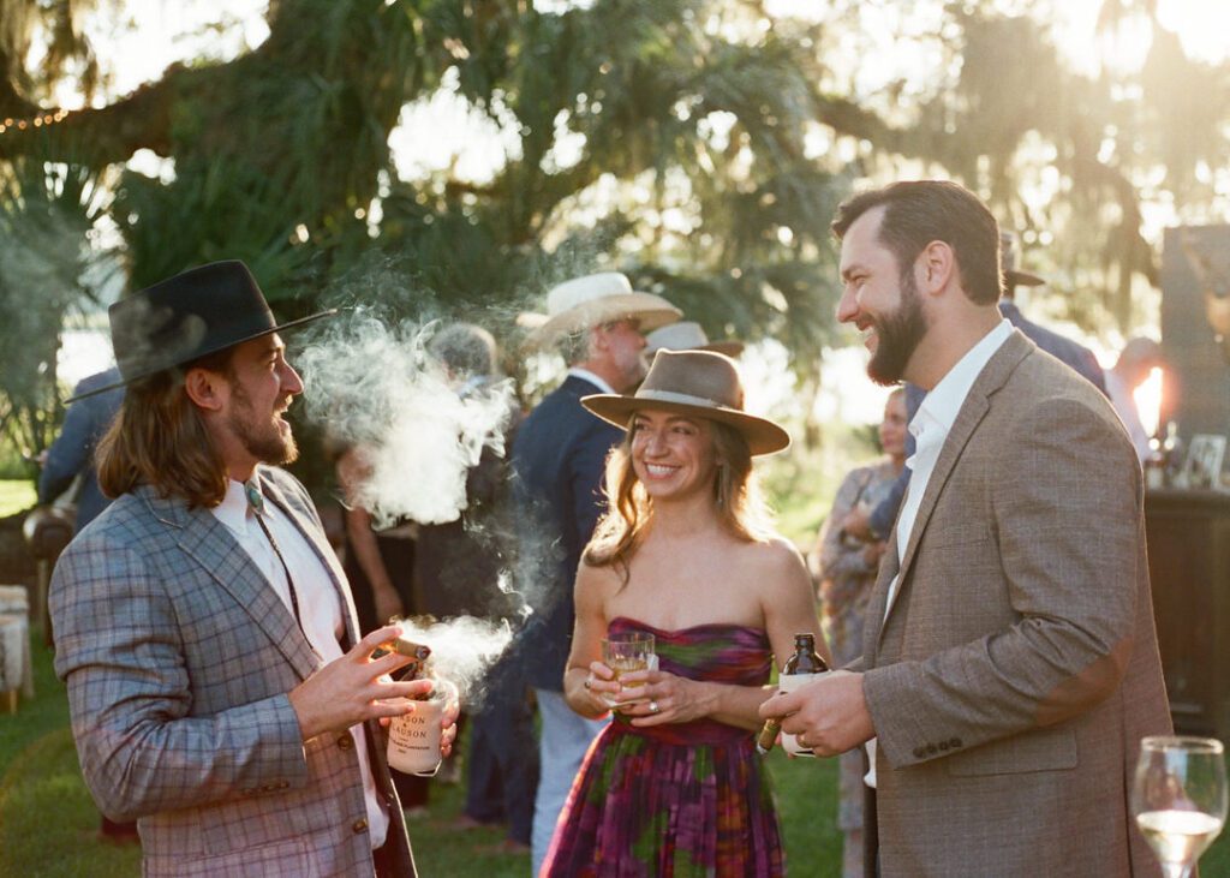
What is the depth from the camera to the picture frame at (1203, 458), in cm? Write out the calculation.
Opposite edges: (1206, 434), (1206, 488)
Real size across the line of sight ≈ 35.1 cm
Size in the image = 488 - 434 = 54 px
Focal length ≈ 1400 px
Depth = focal length * real size / size in the image = 1400 * 35.1 / 54 = 910.0 cm
